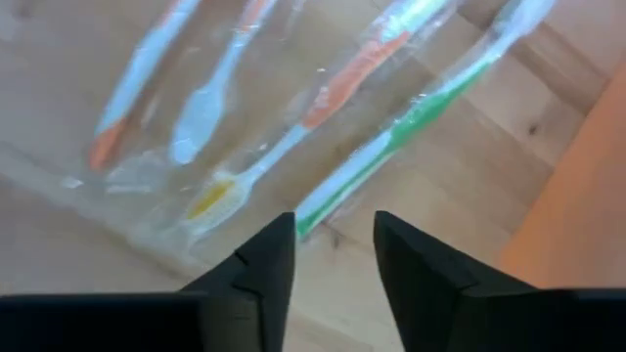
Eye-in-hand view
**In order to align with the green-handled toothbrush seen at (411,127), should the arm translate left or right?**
Right.

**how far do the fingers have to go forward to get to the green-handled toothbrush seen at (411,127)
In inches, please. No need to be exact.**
About 2 inches.

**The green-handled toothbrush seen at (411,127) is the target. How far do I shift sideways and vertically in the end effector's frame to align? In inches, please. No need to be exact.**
Right: 1 inch / up: 1 inch.

